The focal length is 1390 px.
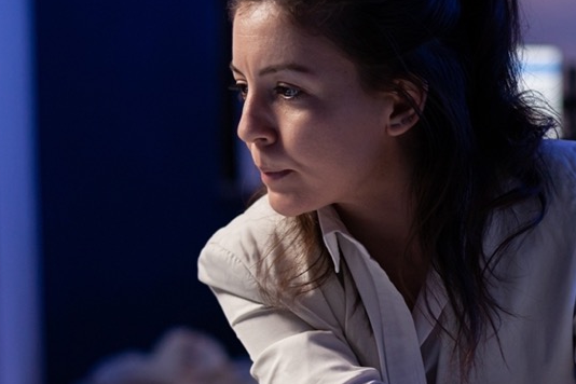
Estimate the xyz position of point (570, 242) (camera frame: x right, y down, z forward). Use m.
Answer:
(0.26, 0.05, 1.26)

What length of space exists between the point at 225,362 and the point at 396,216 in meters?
2.38

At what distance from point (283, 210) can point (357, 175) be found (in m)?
0.08

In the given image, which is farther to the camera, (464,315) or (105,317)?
(105,317)

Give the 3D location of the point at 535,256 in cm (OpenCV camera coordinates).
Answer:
(23, 6, 126)

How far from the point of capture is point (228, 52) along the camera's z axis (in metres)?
4.14

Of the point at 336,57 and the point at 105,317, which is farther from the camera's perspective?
the point at 105,317

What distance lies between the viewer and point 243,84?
1.28 metres

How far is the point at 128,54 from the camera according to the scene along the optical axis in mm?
4173

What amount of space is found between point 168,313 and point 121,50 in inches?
31.6

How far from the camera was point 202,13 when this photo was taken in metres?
4.18

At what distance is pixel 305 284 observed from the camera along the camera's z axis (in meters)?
1.27

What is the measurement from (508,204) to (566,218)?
57mm

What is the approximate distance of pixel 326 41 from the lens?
1.26m

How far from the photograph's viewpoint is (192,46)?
13.7 feet

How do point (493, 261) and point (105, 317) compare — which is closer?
point (493, 261)

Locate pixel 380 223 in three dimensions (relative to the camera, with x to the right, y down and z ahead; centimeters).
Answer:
(9, 3, 137)

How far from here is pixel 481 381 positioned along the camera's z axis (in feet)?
4.18

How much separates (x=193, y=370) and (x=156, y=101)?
0.92 meters

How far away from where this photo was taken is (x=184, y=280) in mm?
4207

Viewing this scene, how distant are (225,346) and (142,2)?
1.06 meters
